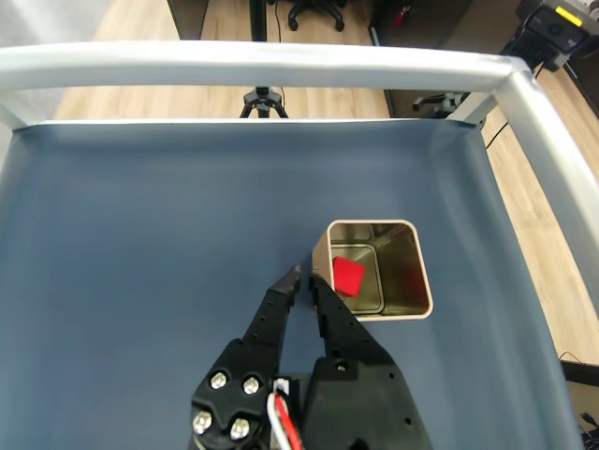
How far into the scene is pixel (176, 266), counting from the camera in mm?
Pixel (176, 266) sits 256 mm from the camera.
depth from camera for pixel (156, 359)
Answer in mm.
The estimated depth of pixel (156, 359) from the camera is 223 mm.
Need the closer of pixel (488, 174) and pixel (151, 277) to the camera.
Between pixel (488, 174) and pixel (151, 277), the one closer to the camera is pixel (151, 277).
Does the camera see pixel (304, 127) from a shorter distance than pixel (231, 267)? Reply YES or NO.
NO.
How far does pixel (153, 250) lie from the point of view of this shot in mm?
Measured from the camera, pixel (153, 250) is 260 mm away.
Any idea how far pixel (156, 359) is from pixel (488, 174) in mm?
The distance of pixel (156, 359) from pixel (488, 174) is about 460 mm.
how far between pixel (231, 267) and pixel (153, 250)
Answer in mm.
The segment joining pixel (231, 267) and pixel (153, 250) has a length of 91 mm.
